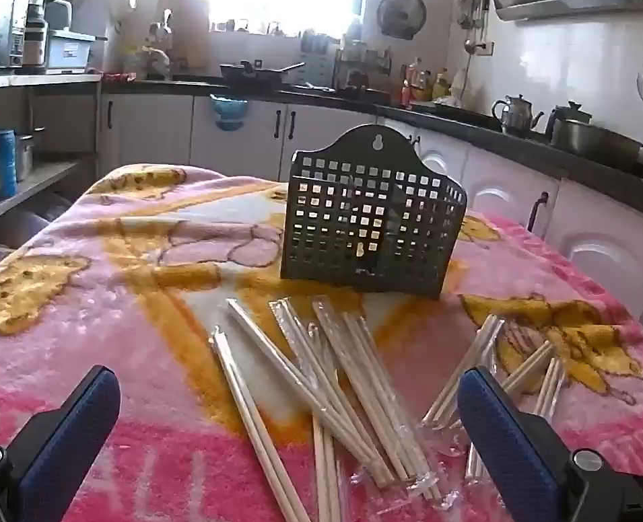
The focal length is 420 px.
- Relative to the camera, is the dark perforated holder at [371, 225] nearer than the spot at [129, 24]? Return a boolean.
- True
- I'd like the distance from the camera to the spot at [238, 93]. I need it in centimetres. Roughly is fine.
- 165 cm.
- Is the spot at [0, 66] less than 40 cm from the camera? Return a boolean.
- False
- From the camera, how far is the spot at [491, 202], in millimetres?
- 968 mm.
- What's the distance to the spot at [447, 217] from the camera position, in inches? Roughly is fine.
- 16 in.
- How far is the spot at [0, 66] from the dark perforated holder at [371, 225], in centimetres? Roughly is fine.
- 108 cm.
